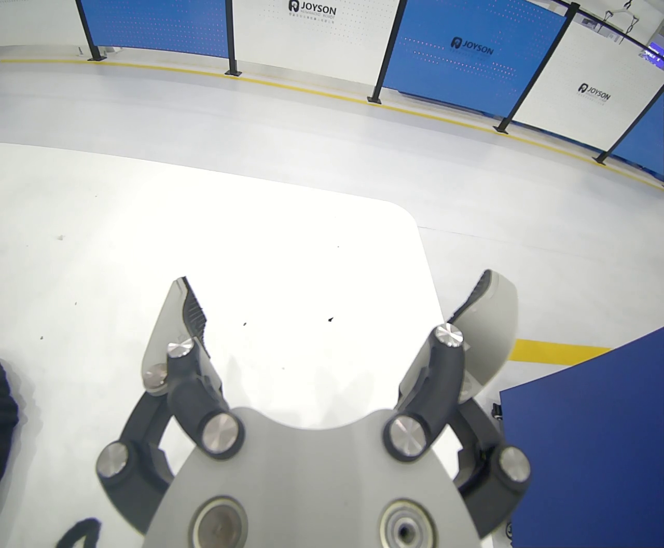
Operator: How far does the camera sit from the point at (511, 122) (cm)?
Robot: 270 cm
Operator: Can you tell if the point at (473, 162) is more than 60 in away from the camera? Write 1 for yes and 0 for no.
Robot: 1
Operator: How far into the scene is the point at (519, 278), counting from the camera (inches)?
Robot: 50 in
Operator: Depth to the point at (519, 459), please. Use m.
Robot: 0.06 m
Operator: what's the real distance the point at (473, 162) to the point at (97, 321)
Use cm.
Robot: 252 cm
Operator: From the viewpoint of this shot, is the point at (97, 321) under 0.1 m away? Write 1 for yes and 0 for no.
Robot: 0
